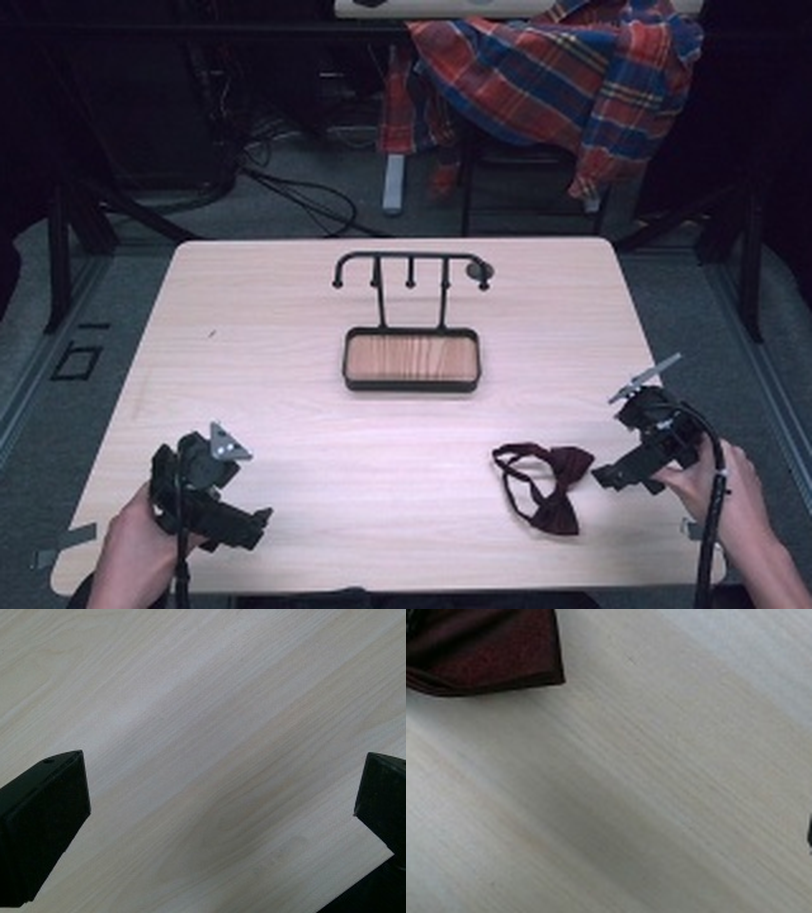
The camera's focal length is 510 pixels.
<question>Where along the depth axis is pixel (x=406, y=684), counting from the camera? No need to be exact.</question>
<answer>141 mm</answer>
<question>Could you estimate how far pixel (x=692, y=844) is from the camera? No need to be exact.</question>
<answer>174 mm</answer>
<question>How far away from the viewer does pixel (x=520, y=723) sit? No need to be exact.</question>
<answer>162 mm</answer>
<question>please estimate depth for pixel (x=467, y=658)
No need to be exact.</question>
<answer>141 mm</answer>
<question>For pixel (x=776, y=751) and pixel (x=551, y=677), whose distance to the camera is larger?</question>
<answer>pixel (x=776, y=751)</answer>
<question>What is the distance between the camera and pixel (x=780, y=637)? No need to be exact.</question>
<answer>172 mm</answer>
